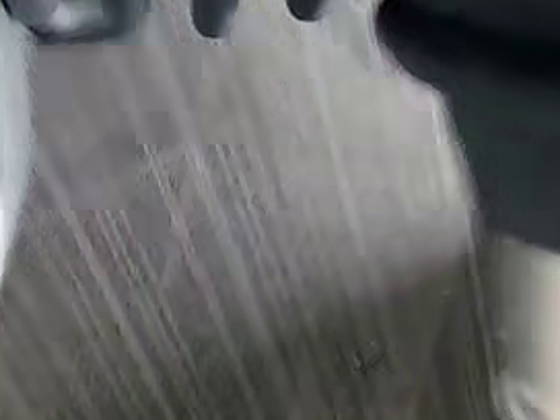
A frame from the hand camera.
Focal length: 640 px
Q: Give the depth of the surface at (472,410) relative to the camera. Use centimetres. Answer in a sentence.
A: The camera is separated from the surface at (472,410) by 118.1 cm.
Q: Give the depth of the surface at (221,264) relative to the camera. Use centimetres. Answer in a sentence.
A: The camera is separated from the surface at (221,264) by 81.4 cm.
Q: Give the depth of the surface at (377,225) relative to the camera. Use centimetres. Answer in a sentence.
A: The camera is separated from the surface at (377,225) by 90.0 cm.
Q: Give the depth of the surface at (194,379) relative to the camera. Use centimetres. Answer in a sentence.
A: The camera is separated from the surface at (194,379) by 87.7 cm.
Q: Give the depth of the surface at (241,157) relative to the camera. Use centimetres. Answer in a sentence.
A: The camera is separated from the surface at (241,157) by 75.8 cm.
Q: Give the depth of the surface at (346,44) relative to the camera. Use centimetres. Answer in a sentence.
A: The camera is separated from the surface at (346,44) by 75.3 cm.
